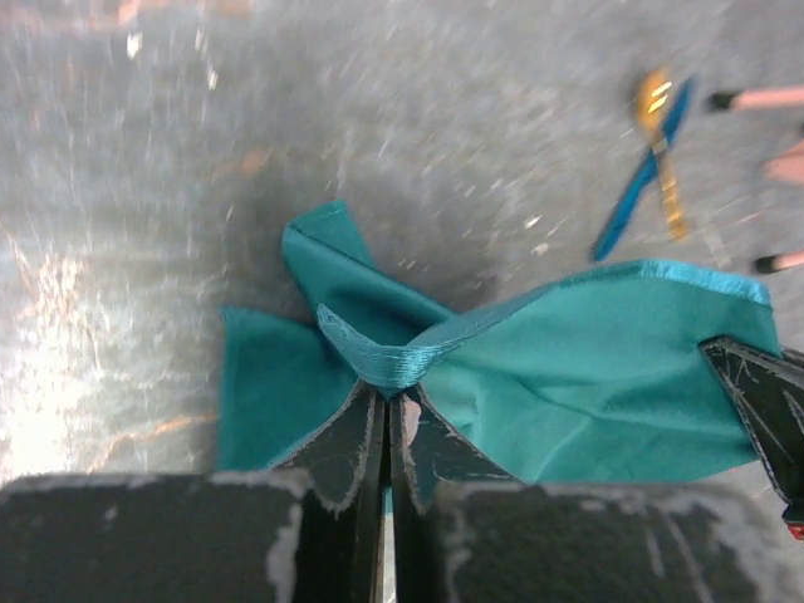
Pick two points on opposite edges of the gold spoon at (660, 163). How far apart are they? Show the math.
Physical size ≈ 14.8 cm
Edge pixels: (650, 73), (669, 231)
Size in the image = √((669 - 650)² + (231 - 73)²) = 159 px
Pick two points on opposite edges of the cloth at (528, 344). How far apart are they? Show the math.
Physical size ≈ 27.7 cm
Edge pixels: (226, 333), (698, 351)
Size in the image = √((698 - 226)² + (351 - 333)²) = 472 px
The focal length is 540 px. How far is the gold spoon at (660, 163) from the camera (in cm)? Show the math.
Depth = focal length · physical size / size in the image = 540 · 14.8 / 159 = 50.3 cm
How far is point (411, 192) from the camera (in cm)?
41.0
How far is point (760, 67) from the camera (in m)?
0.567
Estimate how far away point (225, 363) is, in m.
0.360
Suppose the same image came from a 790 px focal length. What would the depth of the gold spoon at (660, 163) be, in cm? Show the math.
Depth = focal length · physical size / size in the image = 790 · 14.8 / 159 = 73.5 cm
